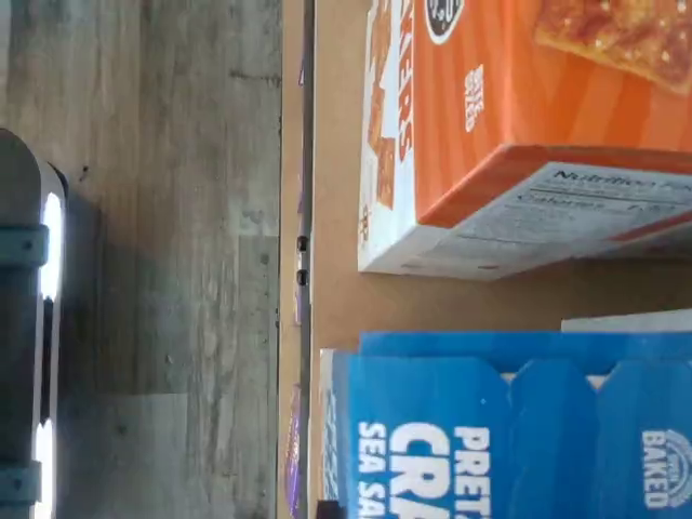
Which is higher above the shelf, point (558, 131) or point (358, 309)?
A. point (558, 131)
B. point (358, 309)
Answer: A. point (558, 131)
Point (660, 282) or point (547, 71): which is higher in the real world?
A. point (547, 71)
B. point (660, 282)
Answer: A. point (547, 71)
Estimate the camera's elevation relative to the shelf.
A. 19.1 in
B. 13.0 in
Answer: B. 13.0 in
